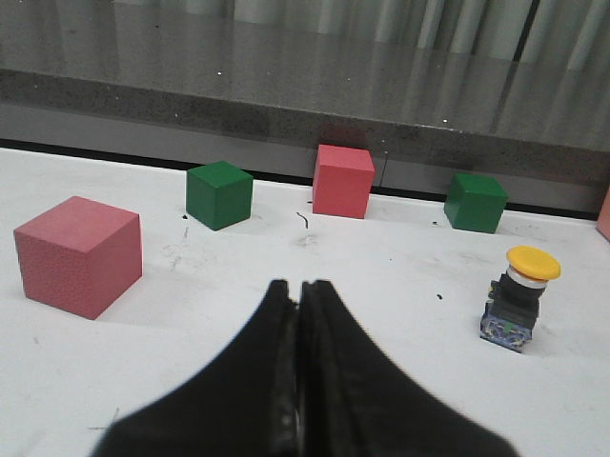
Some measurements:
Measured from the camera, is the button located at (520, 296) farther than the point at (19, 378)?
=> Yes.
I want to know how far the point at (446, 43) is from the camera.
=> It's roughly 44.8 in from the lens.
How far off is the point at (532, 413) from whoever took this picture?
=> Approximately 12.5 in.
how far away is the point at (300, 417) from the camera in this shot
=> About 3.8 in from the camera.
From the camera, how far is the point at (565, 64)?
=> Somewhere near 44.7 in.
The point at (240, 239) vs the point at (190, 338): is the first one nearer the camera?
=> No.
